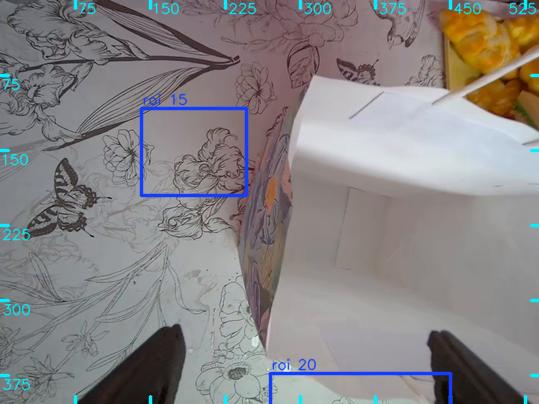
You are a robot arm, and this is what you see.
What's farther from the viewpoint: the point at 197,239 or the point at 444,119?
the point at 197,239
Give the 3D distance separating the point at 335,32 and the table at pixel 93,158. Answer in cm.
35.3 cm
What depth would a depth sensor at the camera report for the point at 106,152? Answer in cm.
36.4 cm
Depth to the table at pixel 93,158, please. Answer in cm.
36.2 cm
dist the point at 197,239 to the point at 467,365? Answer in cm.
33.4 cm
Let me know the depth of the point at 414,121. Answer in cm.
14.5 cm
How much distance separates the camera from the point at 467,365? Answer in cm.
7.5 cm
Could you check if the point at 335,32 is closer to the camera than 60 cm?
yep
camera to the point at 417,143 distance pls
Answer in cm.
17.5 cm
